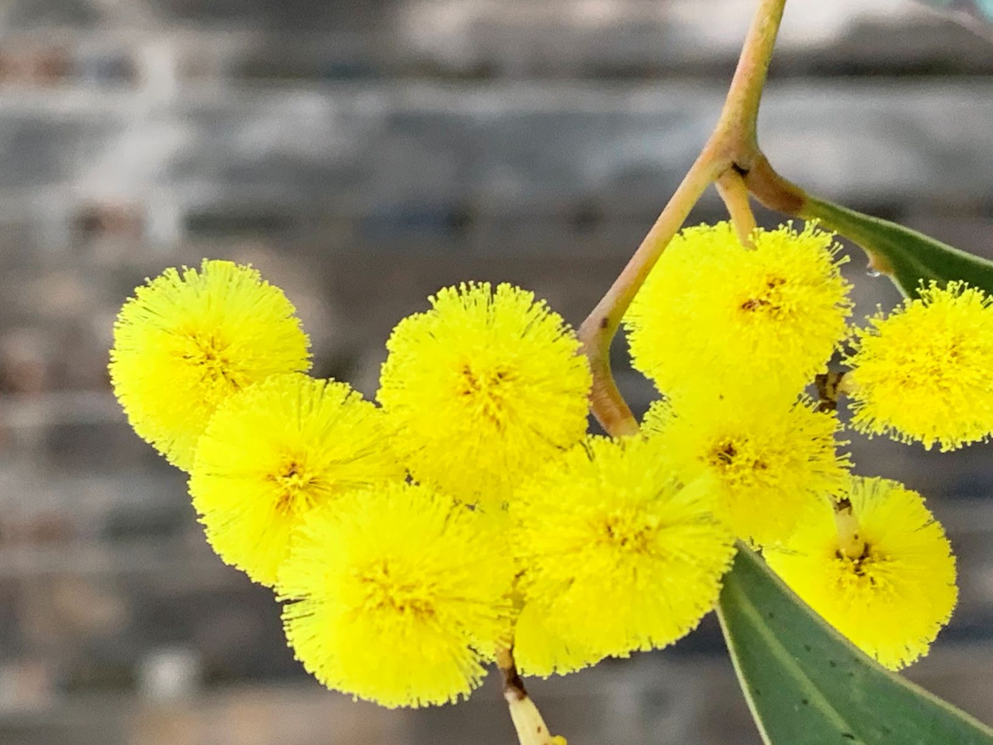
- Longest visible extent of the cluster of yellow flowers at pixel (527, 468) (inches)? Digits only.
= 1.6
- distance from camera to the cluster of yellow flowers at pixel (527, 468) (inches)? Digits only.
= 2.4
